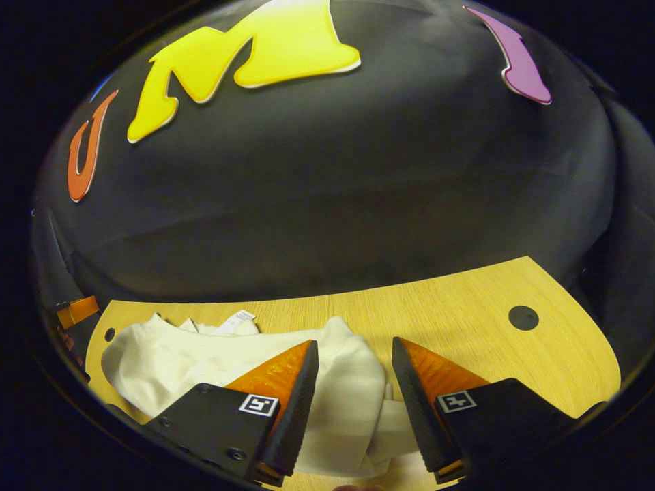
Q1. Give me the range from the camera to the garment at (190,361). (Unit: inches) Roughly is fine. Just the number.
A1. 10

Q2. Can you measure the garment at (190,361) to the point at (176,262) in inches? Roughly is fine. Just the number.
A2. 8

Q3. Looking at this photo, would you say the point at (187,152) is nearer to the camera than the point at (472,277)?
A3. Yep.

Q4. If I'm looking through this camera, how far away is the point at (409,358) in inches? Roughly is fine. Just the number.
A4. 4

Q5. What's the distance from my viewpoint to the point at (529,274) in inches? Roughly is fine. Just the number.
A5. 11

Q6. Find the difference in distance from the camera, the point at (176,262) versus the point at (342,206). (Unit: inches) Roughly is fine. Just the number.
A6. 2

Q7. The point at (458,367) is how far from the camera in inches? Roughly is fine. Just the number.
A7. 3

